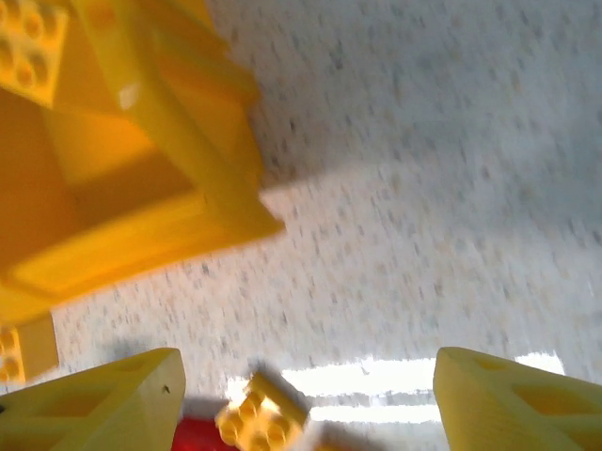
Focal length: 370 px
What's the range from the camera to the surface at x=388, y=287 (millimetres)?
143 millimetres.

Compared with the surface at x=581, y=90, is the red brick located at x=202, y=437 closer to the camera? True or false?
False.

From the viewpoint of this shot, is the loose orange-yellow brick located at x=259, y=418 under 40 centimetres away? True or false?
True.

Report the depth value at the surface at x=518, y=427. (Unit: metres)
0.058 metres.

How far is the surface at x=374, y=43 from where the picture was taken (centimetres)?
13.0 centimetres.

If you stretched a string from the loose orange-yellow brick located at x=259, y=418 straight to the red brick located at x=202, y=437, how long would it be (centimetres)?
3.4 centimetres.

